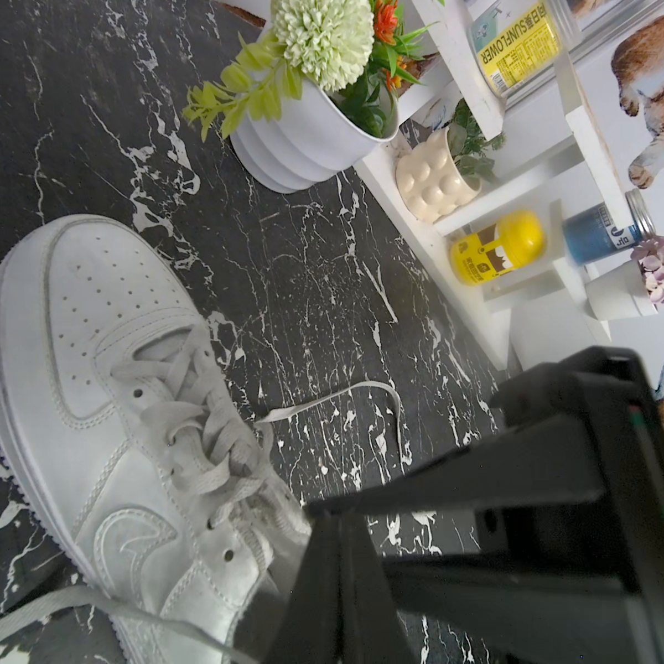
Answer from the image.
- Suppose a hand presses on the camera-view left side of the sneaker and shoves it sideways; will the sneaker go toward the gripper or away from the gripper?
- toward the gripper
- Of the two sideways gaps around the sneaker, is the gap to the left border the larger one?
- no
